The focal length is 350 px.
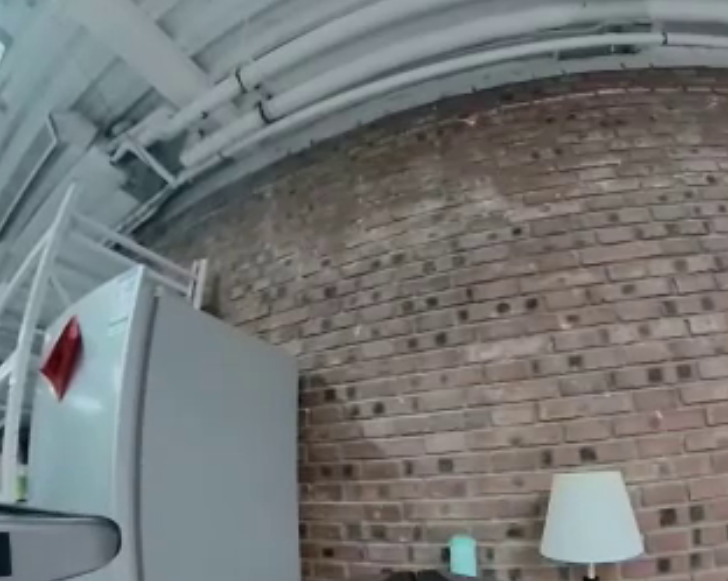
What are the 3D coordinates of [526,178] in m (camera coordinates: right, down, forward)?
(0.495, -0.378, 1.074)

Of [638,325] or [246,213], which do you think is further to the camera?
[246,213]

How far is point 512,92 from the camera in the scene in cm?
128.4

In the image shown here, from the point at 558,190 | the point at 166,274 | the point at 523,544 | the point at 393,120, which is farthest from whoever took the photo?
the point at 393,120

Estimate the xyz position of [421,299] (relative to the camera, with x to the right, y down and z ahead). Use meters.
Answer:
(0.165, 0.024, 1.035)

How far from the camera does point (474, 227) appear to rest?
106.8 centimetres

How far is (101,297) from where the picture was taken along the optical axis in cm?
67.7

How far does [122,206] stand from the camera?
1.86 m

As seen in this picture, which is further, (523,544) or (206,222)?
(206,222)

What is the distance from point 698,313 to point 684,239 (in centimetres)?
23.0

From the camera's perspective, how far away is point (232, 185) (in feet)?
5.83

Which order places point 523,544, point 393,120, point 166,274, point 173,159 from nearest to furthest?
point 523,544, point 166,274, point 393,120, point 173,159

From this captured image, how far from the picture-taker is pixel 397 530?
766 mm

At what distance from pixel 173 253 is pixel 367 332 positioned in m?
1.25

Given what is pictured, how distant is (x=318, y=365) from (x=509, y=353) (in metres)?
0.58

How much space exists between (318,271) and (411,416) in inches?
24.05

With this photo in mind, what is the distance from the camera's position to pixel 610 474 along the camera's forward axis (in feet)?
1.66

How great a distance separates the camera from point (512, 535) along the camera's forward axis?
0.64 metres

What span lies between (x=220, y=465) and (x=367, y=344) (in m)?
0.53

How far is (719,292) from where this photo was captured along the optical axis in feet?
2.20

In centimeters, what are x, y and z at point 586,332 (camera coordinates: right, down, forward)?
(56.1, 8.1, 78.8)

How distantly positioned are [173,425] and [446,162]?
113.2 centimetres
